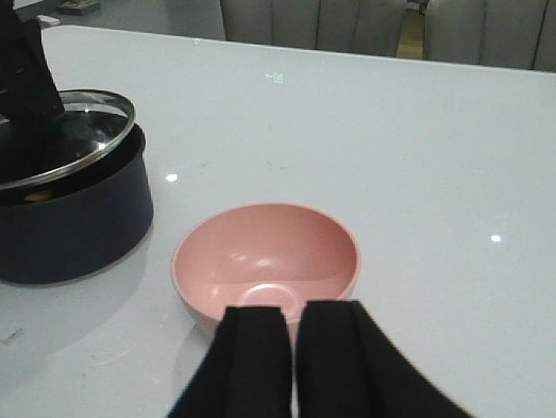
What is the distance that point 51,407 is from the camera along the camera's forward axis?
347mm

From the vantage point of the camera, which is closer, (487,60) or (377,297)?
(377,297)

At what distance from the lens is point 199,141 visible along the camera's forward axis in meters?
0.654

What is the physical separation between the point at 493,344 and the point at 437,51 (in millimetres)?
935

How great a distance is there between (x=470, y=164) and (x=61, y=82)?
24.75 inches

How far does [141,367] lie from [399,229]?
261 mm

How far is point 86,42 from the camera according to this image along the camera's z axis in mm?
1006

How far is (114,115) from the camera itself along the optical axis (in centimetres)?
47.6

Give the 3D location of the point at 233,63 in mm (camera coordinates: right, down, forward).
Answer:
(-77, -250, 896)

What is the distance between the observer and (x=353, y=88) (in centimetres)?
78.9

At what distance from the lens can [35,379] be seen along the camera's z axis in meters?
0.366

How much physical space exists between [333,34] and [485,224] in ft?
3.297

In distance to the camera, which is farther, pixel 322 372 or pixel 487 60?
pixel 487 60

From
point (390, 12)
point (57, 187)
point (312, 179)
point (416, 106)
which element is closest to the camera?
point (57, 187)

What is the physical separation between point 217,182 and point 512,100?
44.6cm

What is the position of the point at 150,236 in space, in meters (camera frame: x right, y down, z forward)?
(-0.120, 0.026, 0.493)

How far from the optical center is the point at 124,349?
0.385m

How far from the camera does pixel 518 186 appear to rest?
0.553 meters

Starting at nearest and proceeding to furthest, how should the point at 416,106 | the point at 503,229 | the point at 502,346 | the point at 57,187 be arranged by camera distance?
the point at 502,346, the point at 57,187, the point at 503,229, the point at 416,106

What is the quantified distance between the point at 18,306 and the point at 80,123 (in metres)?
0.162

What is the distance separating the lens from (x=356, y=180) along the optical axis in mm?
570

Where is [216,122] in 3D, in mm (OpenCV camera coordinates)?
(-83, -116, 700)

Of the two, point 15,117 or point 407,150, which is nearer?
point 15,117
